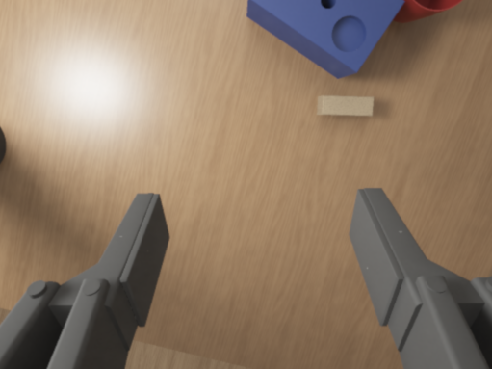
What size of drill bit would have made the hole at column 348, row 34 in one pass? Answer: ~3.8 cm
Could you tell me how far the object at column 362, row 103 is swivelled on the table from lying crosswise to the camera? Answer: ~2°
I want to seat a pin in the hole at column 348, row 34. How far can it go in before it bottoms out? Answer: ~0.9 cm
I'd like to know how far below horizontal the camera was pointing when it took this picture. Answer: ~77°
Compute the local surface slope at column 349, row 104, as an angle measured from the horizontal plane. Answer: ~0°
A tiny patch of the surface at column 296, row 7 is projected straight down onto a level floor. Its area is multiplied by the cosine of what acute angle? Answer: ~0°
